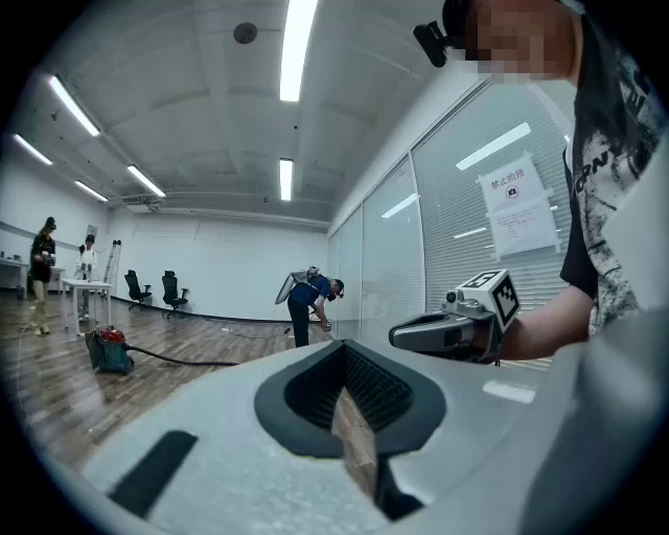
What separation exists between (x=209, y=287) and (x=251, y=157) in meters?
3.31

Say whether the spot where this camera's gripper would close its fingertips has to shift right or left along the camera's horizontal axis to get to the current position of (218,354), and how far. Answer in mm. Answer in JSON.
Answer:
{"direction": "left", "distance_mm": 1733}

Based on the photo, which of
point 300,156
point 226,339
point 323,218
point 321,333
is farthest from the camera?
point 323,218

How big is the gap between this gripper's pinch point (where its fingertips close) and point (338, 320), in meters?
3.03

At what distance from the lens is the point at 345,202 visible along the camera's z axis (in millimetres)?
3158

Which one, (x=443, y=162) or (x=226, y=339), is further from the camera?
(x=226, y=339)

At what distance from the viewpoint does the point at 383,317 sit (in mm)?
1636

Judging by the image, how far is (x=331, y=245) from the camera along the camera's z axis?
394.3 centimetres

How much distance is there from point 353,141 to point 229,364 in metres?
4.05

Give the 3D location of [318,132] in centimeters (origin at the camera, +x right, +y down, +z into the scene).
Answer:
(-39.7, -242.5, 230.2)

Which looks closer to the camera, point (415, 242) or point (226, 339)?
point (415, 242)

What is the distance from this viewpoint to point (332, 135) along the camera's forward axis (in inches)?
92.92

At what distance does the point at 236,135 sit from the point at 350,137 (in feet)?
7.09

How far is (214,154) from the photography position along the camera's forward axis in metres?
2.45

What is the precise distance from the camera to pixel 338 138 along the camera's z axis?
7.951 feet

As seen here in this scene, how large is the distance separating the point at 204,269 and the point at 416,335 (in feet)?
15.89

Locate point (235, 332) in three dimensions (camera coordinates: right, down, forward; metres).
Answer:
(-2.134, 1.316, 2.765)

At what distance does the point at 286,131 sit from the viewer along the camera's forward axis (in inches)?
89.16

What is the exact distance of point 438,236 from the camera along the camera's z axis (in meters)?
1.06

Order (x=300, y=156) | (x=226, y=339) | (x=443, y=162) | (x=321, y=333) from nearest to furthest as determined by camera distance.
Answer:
(x=443, y=162)
(x=226, y=339)
(x=300, y=156)
(x=321, y=333)

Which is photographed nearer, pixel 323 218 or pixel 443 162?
pixel 443 162

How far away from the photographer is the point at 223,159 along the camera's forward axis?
2658 millimetres

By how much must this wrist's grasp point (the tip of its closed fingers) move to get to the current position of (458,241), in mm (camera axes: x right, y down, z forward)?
(766, -228, 791)

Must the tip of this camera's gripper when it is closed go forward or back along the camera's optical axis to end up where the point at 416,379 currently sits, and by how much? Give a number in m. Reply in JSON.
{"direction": "back", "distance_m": 0.052}

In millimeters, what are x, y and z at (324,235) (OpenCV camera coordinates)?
(-473, -970, 4623)

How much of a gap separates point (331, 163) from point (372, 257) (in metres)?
2.45

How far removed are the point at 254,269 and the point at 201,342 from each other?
2.25 metres
